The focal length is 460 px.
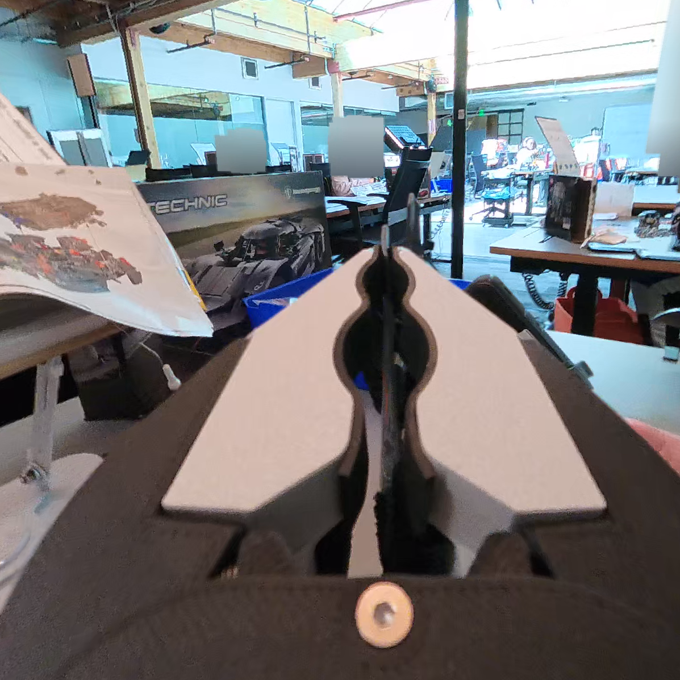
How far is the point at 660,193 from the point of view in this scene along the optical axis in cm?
256.6

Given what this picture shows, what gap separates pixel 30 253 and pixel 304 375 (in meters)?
0.37

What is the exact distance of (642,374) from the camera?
0.57 m

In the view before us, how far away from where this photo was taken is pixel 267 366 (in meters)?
0.09

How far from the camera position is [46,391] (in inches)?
16.05

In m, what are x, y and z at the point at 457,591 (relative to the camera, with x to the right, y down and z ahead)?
(0.014, 0.028, 0.053)

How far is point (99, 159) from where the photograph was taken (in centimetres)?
140.5

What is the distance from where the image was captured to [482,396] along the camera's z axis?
0.263 ft

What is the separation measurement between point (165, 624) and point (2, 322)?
33.7 centimetres

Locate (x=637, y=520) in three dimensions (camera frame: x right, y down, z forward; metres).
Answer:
(0.041, 0.024, 0.061)

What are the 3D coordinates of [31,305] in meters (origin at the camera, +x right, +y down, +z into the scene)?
(-0.205, -0.027, 0.334)

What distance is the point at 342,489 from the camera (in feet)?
0.24

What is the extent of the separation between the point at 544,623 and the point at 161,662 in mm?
39

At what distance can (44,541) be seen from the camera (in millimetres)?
67

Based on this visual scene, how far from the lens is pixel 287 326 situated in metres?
0.10
